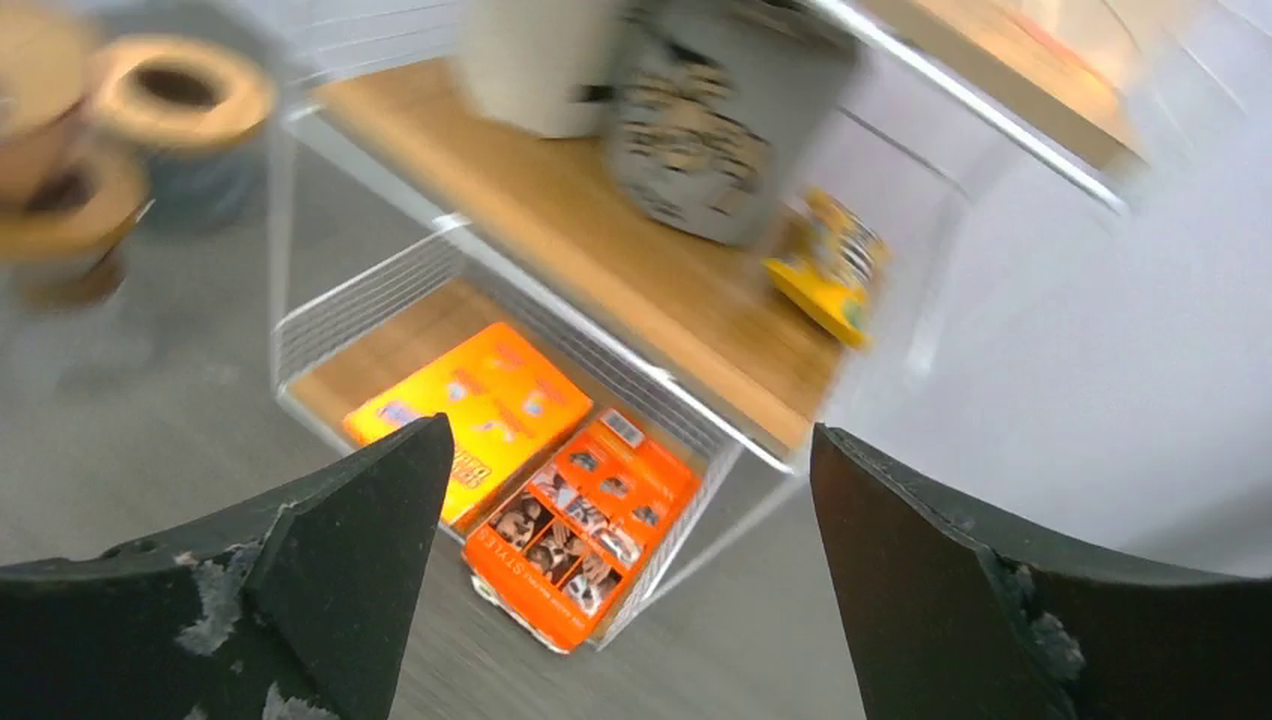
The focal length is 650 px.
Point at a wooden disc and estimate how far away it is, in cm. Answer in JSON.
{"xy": [183, 98], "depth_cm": 47.2}
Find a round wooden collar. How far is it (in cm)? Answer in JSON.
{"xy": [86, 224], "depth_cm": 33.3}
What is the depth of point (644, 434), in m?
0.54
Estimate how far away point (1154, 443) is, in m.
0.53
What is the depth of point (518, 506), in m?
0.45
